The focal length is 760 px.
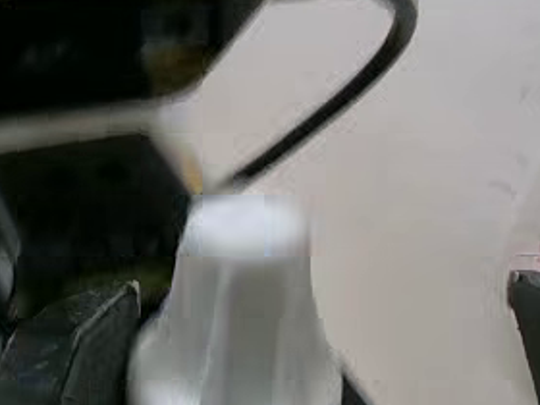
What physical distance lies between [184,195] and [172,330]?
2.44 inches

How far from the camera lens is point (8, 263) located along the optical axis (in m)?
0.127

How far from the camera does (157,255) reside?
13.7 cm

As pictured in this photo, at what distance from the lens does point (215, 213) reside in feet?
0.283

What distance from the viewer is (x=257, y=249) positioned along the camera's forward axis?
82 mm

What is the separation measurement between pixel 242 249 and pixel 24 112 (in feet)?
0.227

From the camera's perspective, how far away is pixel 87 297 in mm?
94

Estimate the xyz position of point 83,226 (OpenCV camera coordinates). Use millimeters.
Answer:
(-33, 4, 134)

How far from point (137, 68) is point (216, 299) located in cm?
6.1

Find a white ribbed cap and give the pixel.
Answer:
(226,344)

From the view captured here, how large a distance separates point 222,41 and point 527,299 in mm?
65

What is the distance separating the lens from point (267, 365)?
0.269 feet

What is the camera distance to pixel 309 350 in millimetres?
86

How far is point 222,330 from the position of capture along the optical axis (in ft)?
0.268

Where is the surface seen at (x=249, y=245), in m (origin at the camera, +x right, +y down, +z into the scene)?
(-0.002, 0.005, 0.082)
